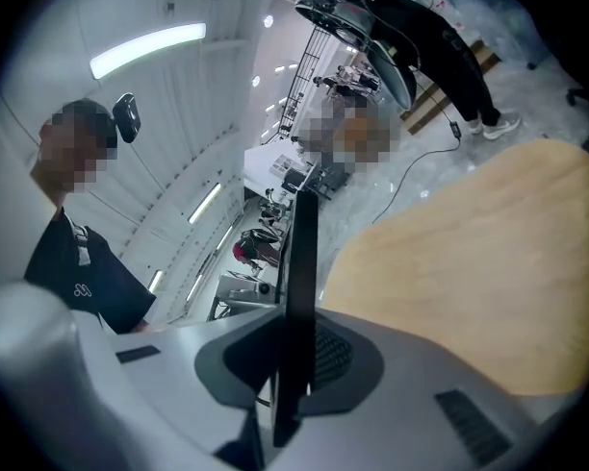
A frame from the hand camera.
Which one is more distant from the lens: the spot at pixel (203, 156) or the spot at pixel (320, 188)?
Answer:
spot at pixel (320, 188)
The spot at pixel (385, 295) is it farther from camera than the spot at pixel (294, 301)?
Answer:
yes
What is the depth value of the spot at pixel (170, 254) in meters? Digits only.
Answer:
2.879
Now find how far the spot at pixel (320, 188) is from the spot at pixel (411, 224). Report lengths in meters. Digits only.
Answer:
3.262
What is the depth value of the spot at pixel (411, 224) in meters? Digits only.
Answer:
0.381
What's the depth of the spot at pixel (341, 273) in this frame in meters? Digits only.
Answer:
0.635
How much distance lies between the spot at pixel (385, 295) and the spot at pixel (341, 273), point to point in meters? Digits only.
Answer:
0.282
The spot at pixel (170, 254) is how far from the spot at pixel (203, 156) in meters? Digits only.
Answer:
2.408
